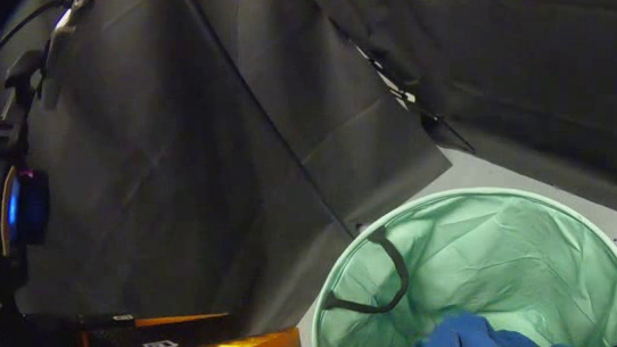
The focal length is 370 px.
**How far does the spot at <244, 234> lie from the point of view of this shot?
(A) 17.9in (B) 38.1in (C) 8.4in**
(B)

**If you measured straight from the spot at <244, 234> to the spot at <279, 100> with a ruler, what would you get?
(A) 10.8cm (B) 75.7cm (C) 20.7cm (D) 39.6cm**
(D)

